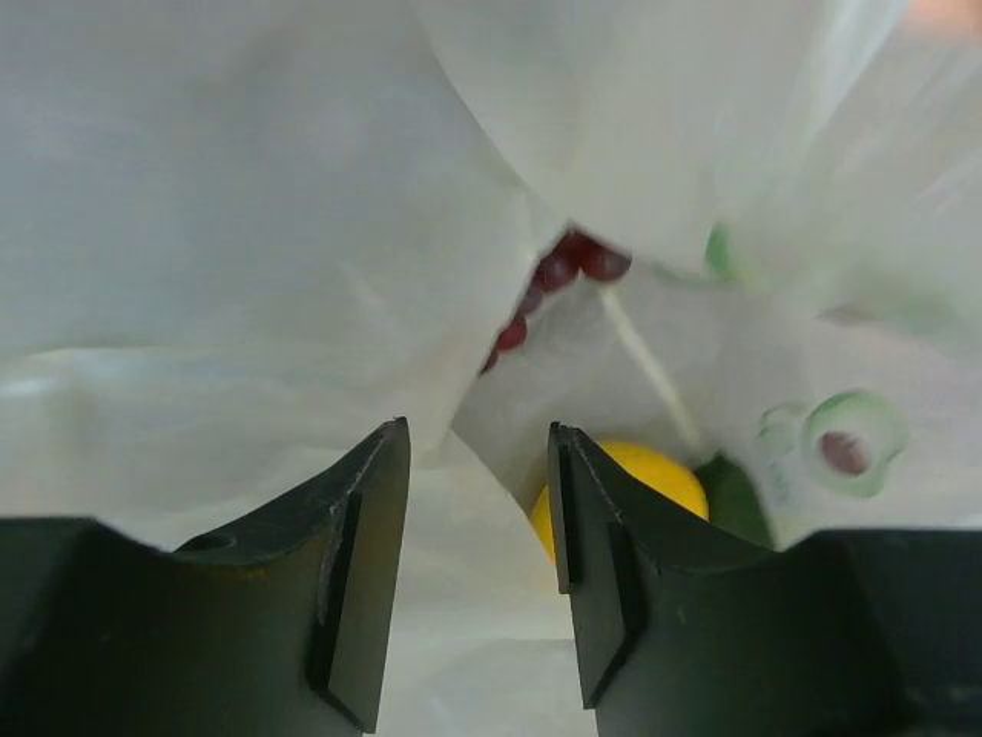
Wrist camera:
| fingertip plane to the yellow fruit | 65mm |
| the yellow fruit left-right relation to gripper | right |
